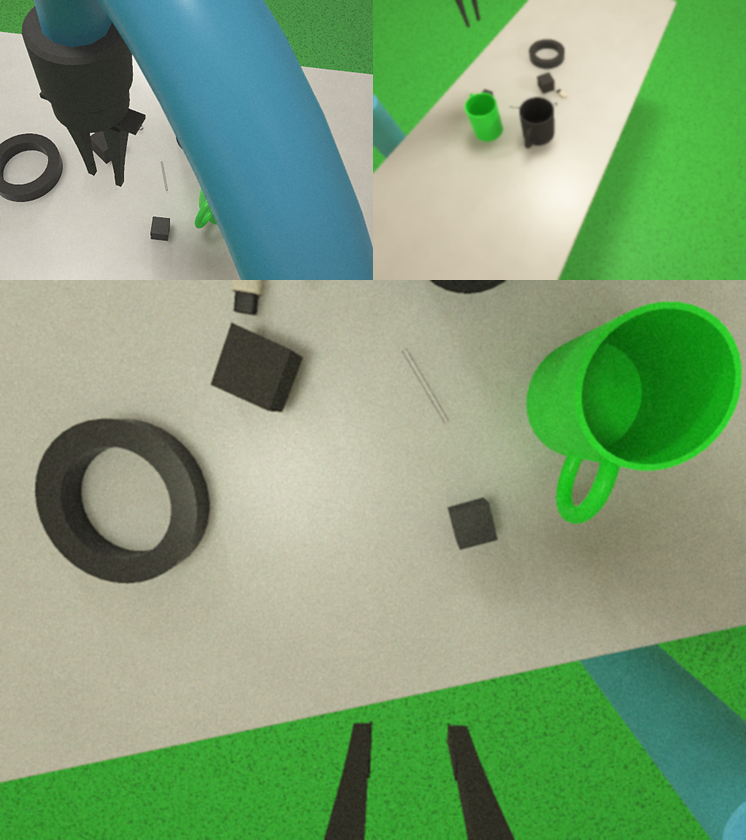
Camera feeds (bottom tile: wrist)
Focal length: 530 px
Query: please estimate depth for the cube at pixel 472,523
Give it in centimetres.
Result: Roughly 34.2 centimetres
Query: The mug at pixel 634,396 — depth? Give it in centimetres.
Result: Roughly 33.7 centimetres
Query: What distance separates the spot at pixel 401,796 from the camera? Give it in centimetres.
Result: Roughly 115.7 centimetres
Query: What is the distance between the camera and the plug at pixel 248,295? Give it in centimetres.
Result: Roughly 33.1 centimetres
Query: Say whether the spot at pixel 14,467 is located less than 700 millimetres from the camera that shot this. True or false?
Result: True
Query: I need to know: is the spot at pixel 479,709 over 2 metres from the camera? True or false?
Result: False
